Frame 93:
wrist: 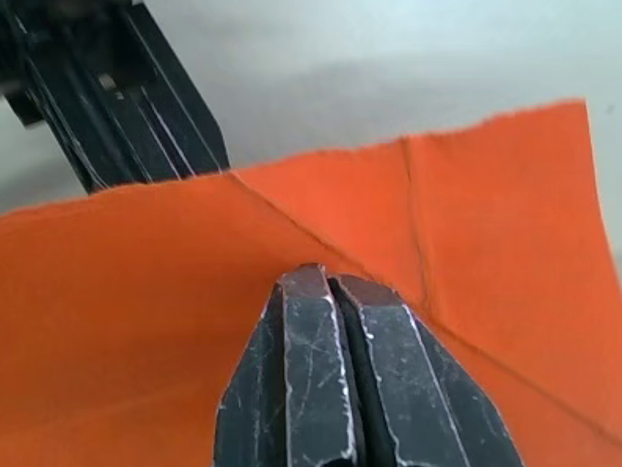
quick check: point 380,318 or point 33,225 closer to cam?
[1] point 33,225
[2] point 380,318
[2]
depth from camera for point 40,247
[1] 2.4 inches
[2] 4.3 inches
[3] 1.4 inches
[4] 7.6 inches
[2]
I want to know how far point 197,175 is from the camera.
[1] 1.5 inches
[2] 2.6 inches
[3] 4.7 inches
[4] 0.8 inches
[3]
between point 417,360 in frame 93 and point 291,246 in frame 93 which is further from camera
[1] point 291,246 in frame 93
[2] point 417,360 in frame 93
[1]
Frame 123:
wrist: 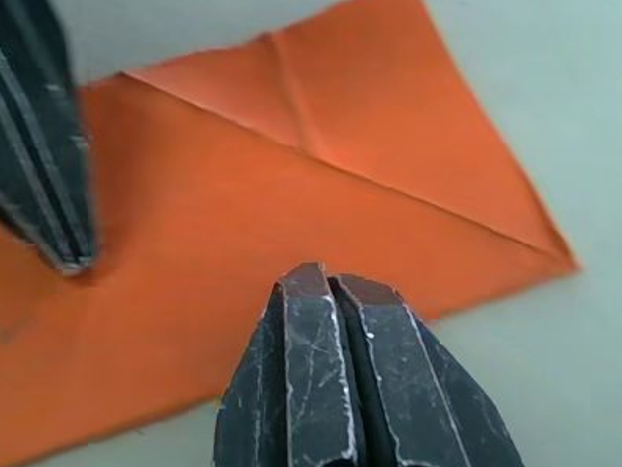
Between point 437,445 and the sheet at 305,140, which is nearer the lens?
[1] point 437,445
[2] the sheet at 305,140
[1]
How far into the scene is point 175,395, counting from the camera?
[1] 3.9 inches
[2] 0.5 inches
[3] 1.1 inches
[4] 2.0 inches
[1]
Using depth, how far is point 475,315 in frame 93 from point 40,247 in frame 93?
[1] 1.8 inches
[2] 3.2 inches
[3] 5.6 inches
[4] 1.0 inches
[2]
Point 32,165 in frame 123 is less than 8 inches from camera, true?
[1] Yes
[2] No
[1]
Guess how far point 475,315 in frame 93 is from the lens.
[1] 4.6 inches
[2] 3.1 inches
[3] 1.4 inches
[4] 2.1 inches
[1]
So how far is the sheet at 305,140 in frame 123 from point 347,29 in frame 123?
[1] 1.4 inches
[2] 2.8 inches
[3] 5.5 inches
[1]
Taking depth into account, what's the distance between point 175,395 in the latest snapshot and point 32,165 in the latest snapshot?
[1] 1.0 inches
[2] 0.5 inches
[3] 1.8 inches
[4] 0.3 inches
[3]
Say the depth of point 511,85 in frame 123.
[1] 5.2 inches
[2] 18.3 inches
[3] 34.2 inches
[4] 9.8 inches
[1]
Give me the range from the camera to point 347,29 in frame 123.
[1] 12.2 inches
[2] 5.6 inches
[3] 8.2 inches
[2]
